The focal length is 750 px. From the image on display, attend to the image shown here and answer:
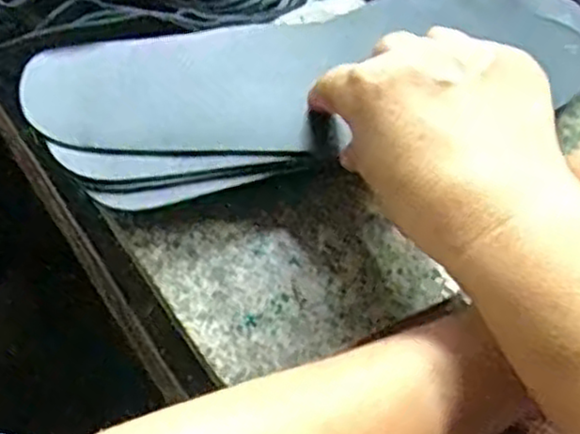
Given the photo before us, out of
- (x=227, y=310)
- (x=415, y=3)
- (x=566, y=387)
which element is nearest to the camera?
(x=566, y=387)

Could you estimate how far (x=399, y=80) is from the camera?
28.2 centimetres

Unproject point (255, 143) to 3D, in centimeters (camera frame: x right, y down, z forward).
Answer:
(-1.7, -3.6, 37.0)

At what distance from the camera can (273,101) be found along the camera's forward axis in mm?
380

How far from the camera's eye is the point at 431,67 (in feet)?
0.93

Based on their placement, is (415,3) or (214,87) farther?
(415,3)

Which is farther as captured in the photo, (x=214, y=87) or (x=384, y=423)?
(x=214, y=87)

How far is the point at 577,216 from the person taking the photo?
0.24 metres

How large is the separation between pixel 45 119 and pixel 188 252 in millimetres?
95

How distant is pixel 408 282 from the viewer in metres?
0.36

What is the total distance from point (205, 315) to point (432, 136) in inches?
5.46

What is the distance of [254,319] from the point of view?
0.34 m

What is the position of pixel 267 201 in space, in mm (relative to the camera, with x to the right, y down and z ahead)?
(-11, -8, 375)

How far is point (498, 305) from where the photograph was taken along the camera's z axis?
0.793 feet

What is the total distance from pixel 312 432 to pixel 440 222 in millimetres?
83

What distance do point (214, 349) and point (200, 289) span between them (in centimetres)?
3.1

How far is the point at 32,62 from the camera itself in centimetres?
37.5

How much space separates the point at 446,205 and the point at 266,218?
0.437 feet

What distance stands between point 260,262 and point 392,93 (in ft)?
0.39

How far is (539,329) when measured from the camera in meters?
0.23

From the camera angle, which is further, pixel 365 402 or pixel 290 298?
pixel 290 298

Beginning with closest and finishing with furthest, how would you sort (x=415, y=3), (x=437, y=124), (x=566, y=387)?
(x=566, y=387) → (x=437, y=124) → (x=415, y=3)

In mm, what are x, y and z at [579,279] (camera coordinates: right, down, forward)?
(87, 19, 229)
